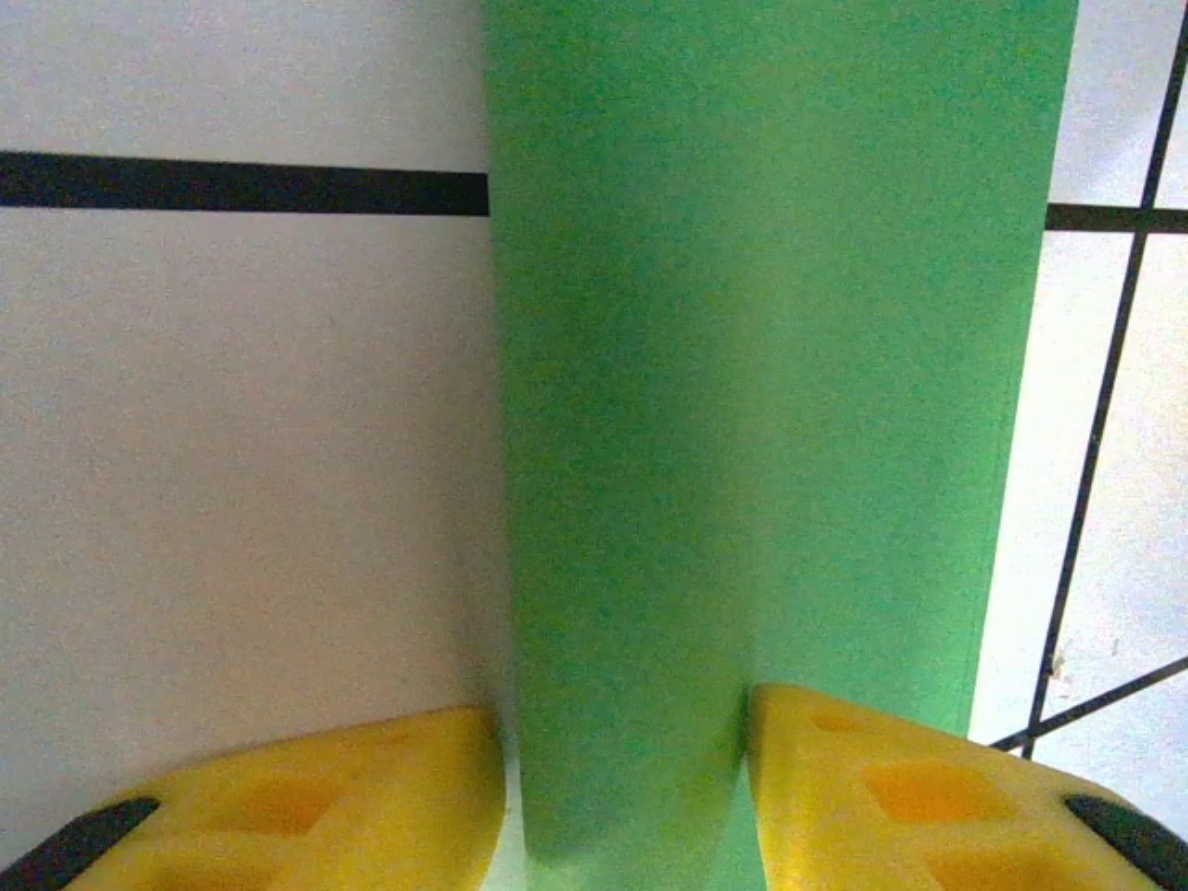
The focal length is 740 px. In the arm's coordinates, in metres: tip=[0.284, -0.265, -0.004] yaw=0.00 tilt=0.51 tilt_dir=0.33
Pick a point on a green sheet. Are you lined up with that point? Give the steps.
Green sheet: pixel (769, 208)
Spot straight below the gripper: (601, 717)
Error right in the image: about 0.016 m
Error up in the image: about 0.062 m
Image right, in the arm's axes = (cos(yaw), sin(yaw)) = (cos(0.00), sin(0.00)) = (1.000, 0.000)
Image up, in the arm's axes = (-sin(yaw), cos(yaw)) = (0.000, 1.000)
Move = error right * image right + error up * image up = 0.016 * (1.000, 0.000) + 0.062 * (0.000, 1.000) = (0.016, 0.062) m
Target = tip + move = (0.284, -0.265) + (0.016, 0.062) = (0.300, -0.203) m
Distance to move = sqrt(0.016^2 + 0.062^2) = 0.064 m
Lined up (within 0.02 m)? 0.064 >= 0.02, so no
